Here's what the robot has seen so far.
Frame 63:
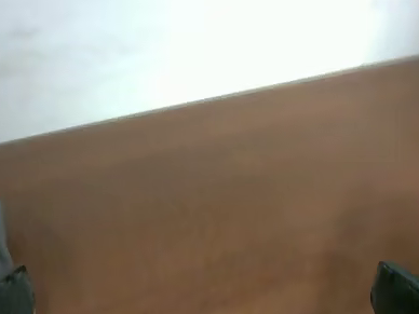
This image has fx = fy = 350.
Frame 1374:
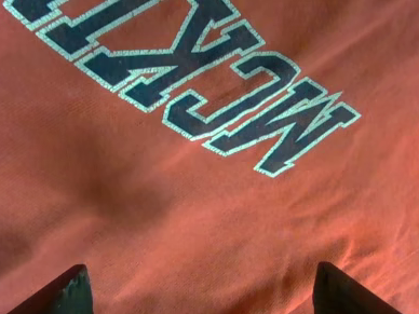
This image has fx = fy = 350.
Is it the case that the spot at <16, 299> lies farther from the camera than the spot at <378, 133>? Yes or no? no
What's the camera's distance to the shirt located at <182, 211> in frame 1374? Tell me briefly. Roughly 0.118 m from the viewpoint.
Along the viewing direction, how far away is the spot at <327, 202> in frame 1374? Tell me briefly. Estimated at 0.140 m.
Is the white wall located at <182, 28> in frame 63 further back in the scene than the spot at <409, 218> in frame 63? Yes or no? yes
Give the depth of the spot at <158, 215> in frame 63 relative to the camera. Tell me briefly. Looks like 0.413 m.
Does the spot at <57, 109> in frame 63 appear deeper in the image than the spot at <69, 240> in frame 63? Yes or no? yes
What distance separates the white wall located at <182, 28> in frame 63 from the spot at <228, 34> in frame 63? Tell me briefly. About 0.087 m.
